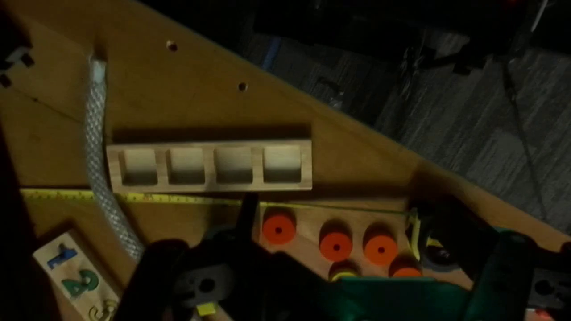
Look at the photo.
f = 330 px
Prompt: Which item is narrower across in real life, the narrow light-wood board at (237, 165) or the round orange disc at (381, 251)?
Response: The round orange disc

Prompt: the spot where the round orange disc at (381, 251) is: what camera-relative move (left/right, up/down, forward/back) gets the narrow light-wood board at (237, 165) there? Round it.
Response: Right 0.15 m, then down 0.09 m, then forward 0.01 m

